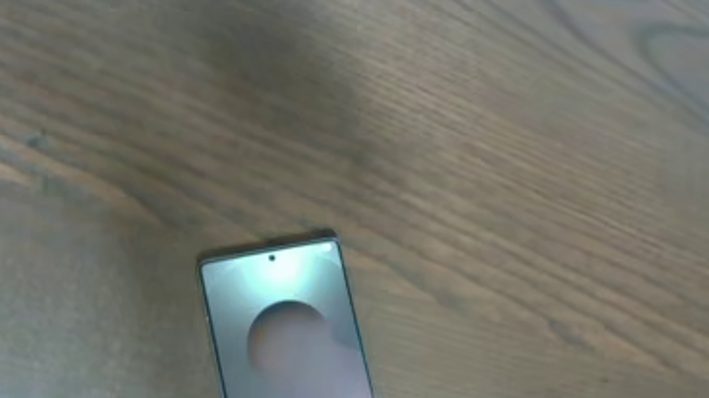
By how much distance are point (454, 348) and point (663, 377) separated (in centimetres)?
16.0

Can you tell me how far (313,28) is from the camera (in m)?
0.39

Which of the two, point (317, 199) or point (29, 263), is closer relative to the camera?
point (29, 263)

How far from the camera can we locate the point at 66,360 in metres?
0.29

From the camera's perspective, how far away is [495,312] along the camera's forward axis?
378 mm

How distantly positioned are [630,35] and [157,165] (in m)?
0.36

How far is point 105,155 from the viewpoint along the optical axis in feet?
1.05

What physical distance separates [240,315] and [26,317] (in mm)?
98

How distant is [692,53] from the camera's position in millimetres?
505

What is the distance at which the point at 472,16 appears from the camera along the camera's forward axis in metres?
0.43

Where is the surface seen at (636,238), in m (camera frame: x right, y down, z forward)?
(0.197, 0.028, 0.433)

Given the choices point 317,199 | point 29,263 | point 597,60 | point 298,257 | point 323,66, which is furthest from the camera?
point 597,60

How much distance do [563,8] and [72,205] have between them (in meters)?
0.36

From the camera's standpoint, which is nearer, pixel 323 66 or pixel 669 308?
pixel 323 66

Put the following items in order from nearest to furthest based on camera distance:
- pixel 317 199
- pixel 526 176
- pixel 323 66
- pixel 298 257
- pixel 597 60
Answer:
1. pixel 298 257
2. pixel 317 199
3. pixel 323 66
4. pixel 526 176
5. pixel 597 60

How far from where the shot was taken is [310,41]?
1.250 ft

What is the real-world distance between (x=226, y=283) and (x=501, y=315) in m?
0.17

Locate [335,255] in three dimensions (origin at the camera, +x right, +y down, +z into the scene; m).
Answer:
(-0.010, 0.031, 0.339)

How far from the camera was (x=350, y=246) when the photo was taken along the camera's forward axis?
0.36 m

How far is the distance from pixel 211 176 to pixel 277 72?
7.5cm

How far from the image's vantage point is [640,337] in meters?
0.41

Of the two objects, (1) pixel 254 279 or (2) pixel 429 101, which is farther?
(2) pixel 429 101

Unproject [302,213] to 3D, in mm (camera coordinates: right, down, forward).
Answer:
(-29, 8, 351)
